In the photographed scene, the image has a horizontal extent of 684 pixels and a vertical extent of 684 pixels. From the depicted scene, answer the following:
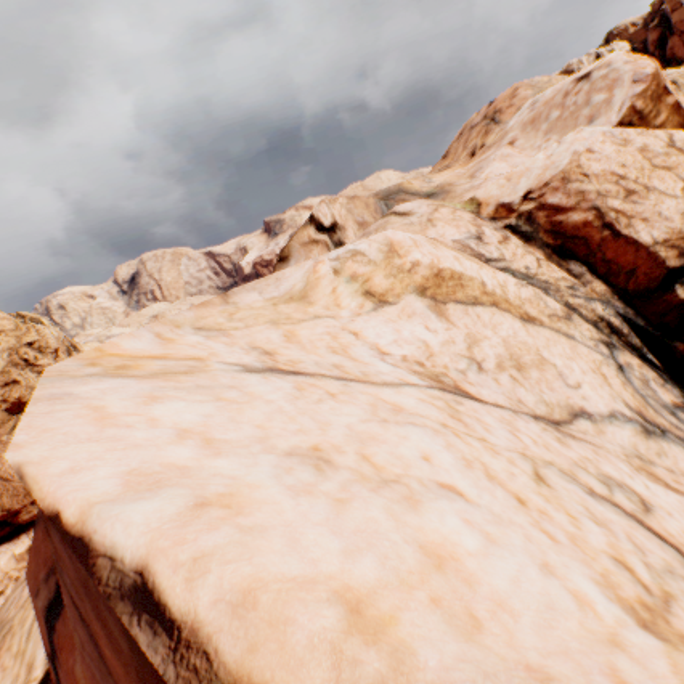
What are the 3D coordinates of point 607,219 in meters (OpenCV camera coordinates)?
(6.68, -3.10, 12.50)

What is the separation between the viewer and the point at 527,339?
30.8 feet

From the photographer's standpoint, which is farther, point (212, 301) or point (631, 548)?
point (212, 301)

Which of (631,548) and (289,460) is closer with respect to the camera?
(289,460)

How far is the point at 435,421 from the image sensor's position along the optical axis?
16.8ft

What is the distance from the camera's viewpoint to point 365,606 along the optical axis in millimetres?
2349

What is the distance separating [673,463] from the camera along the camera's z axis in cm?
793

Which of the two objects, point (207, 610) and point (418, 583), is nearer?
point (207, 610)

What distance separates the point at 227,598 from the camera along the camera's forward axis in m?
2.32

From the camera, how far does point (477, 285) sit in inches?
392

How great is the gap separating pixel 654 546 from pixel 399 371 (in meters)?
3.30

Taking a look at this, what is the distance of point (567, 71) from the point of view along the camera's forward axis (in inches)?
2999

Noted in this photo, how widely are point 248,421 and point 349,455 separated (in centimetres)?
85

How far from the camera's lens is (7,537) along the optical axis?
56305mm

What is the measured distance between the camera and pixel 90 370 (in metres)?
4.75

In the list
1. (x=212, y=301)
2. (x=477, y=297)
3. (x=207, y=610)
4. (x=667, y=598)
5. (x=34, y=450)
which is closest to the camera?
(x=207, y=610)

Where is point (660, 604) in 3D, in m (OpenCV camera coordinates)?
(2.23, 1.82, 3.62)

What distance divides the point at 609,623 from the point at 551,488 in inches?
69.6

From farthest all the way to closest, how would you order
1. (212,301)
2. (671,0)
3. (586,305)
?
(671,0)
(586,305)
(212,301)

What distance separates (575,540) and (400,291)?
5.73 metres

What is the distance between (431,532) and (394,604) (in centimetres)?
79

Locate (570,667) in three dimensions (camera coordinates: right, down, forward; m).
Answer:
(1.09, 1.54, 2.50)

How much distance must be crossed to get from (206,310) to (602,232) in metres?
10.3
